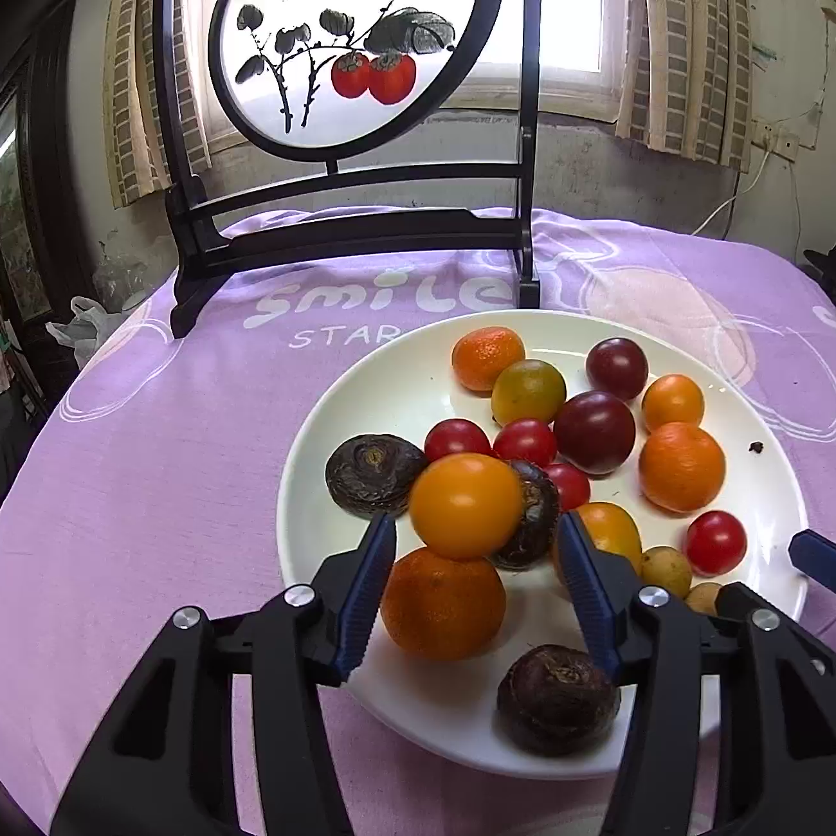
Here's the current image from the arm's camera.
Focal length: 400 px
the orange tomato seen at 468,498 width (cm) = 3.8
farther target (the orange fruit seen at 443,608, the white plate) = white plate
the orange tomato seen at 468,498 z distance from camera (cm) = 12.0
